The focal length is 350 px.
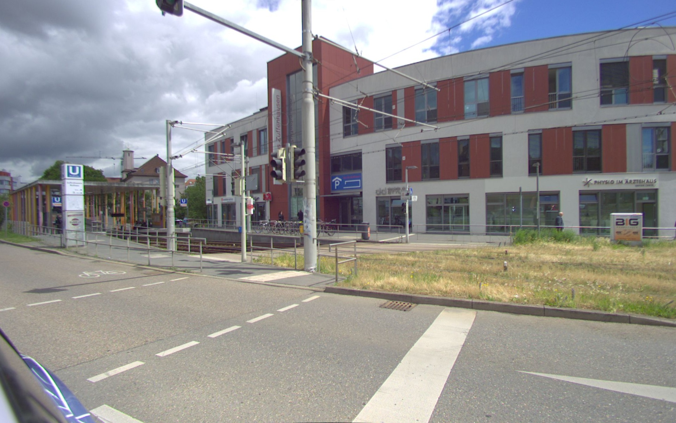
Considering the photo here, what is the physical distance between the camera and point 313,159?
9.56 metres

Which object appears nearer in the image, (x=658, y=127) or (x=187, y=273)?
(x=187, y=273)

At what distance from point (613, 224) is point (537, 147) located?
812cm

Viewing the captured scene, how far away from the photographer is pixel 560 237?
17.0 metres

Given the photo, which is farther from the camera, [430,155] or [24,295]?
[430,155]

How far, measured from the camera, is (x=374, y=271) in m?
9.51

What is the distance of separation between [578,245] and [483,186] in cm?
833

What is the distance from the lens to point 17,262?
14.0 metres

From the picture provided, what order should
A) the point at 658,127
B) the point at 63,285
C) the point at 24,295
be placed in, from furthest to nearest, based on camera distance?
1. the point at 658,127
2. the point at 63,285
3. the point at 24,295

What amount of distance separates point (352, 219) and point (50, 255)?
20.6m

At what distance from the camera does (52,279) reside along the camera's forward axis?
9.66m

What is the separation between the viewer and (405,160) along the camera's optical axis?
2629 centimetres

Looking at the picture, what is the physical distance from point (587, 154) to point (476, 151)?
6.46 meters

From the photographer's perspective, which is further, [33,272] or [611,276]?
[33,272]

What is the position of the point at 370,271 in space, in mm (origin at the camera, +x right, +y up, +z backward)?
(1085, -1714, -10136)

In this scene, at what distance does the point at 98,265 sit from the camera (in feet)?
41.4

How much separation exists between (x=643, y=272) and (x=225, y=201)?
40.8m

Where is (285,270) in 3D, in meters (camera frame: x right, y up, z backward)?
(-1.40, -1.74, -10.38)

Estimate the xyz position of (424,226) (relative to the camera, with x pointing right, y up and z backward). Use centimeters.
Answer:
(667, -117, -2561)

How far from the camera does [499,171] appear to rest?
23.5 m

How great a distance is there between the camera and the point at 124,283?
881 centimetres

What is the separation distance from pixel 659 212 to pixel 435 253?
16.9 m

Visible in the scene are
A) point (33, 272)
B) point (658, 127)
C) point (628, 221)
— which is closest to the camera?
point (33, 272)
